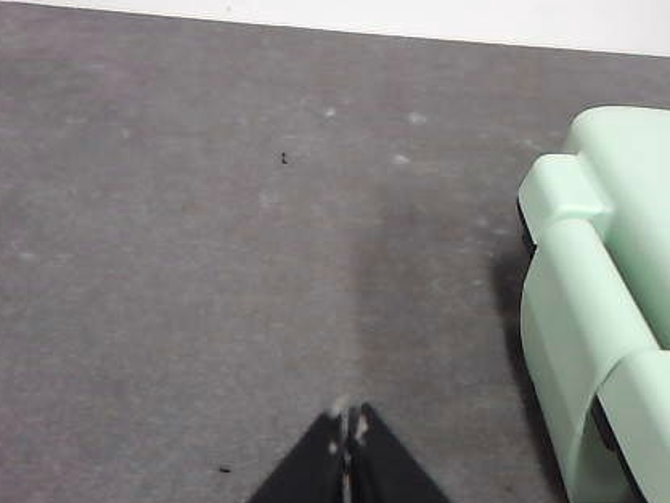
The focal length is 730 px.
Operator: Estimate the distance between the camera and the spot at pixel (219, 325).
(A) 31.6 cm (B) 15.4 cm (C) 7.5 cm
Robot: A
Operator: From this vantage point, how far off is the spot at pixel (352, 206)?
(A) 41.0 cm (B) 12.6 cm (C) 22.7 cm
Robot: A
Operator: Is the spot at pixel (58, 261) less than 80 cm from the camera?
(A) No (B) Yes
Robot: B
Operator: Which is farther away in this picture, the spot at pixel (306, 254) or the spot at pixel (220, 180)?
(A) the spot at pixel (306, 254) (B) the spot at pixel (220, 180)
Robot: B
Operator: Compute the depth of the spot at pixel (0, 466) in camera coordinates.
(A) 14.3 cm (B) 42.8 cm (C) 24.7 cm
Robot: C
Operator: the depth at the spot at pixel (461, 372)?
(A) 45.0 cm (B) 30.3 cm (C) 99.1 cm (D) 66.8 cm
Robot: B
